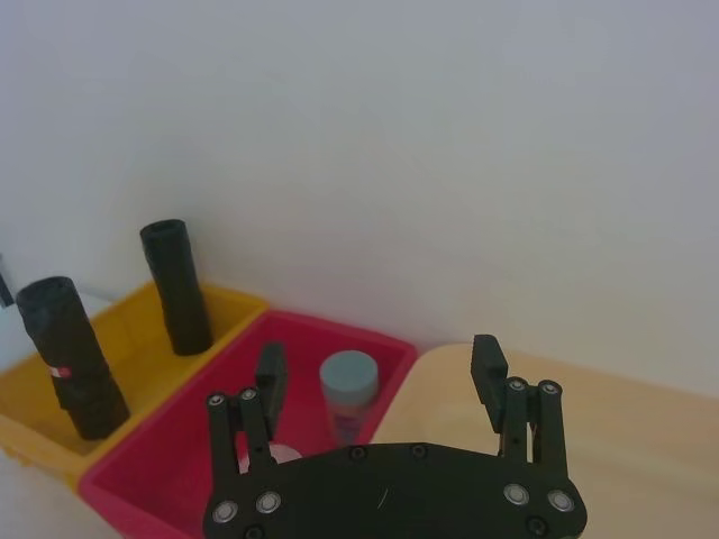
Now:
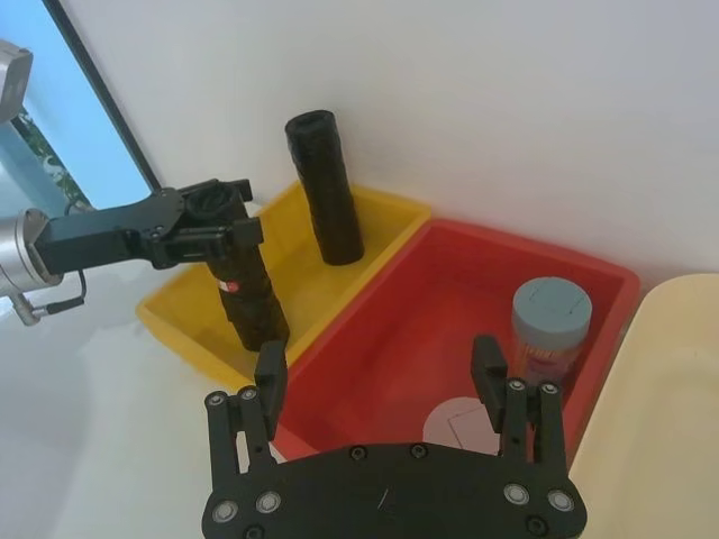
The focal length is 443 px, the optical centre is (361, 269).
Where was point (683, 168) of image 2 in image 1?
[430, 268]
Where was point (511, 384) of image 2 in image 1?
on the gripper
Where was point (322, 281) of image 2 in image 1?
[170, 370]
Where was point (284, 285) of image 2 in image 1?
[131, 376]
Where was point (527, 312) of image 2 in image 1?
[330, 377]
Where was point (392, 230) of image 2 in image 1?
[237, 322]
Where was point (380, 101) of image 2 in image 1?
[224, 215]
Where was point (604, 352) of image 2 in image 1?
[386, 402]
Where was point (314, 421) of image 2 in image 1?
[147, 495]
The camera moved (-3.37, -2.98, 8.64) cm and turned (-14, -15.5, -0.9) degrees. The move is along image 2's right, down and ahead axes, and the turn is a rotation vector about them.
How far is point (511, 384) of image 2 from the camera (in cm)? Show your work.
In image 1: it moves with the camera, so can't triangulate
Depth ≈ 15.1 cm
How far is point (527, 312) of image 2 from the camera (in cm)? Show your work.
In image 1: (330, 377)
Lens distortion: small
With the camera's turn undone = (330, 377) rotated by (14, 15.5, 0.9) degrees = (450, 267)
Disparity in x = 450 - 527 = -77 px
Pixels from centre = 450 - 361 = 89 px
Depth = (focal length * move right - pixels from centre * move ahead) / disparity = (443 * (-3.37) - 89 * 8.64) / (-77) = (-1492.91 - 768.96) / (-77) = -2261.87 / (-77) = 29.4 cm
